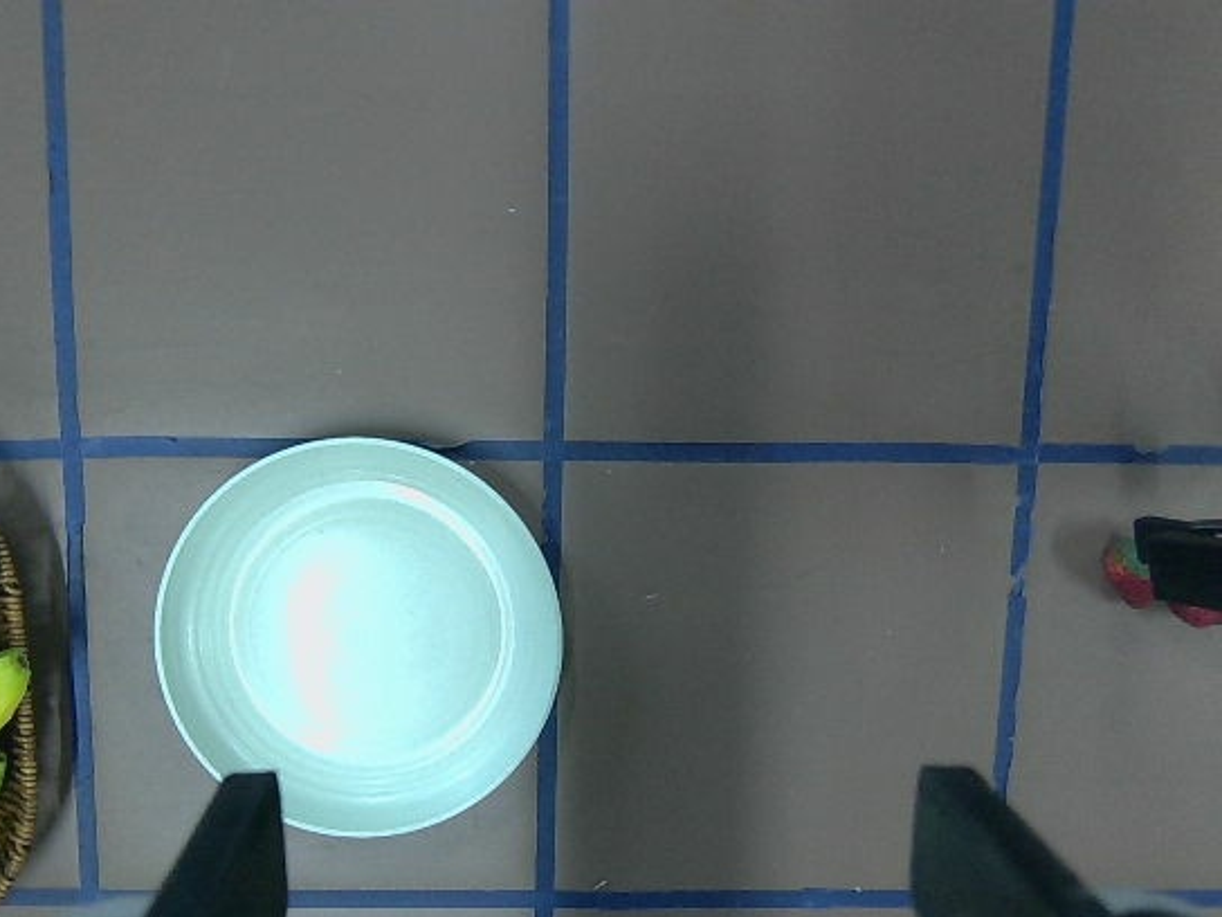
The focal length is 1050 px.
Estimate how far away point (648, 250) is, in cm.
50.9
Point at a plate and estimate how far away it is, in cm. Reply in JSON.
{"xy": [360, 623], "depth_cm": 52.5}
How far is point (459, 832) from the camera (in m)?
0.546
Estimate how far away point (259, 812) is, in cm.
13.3
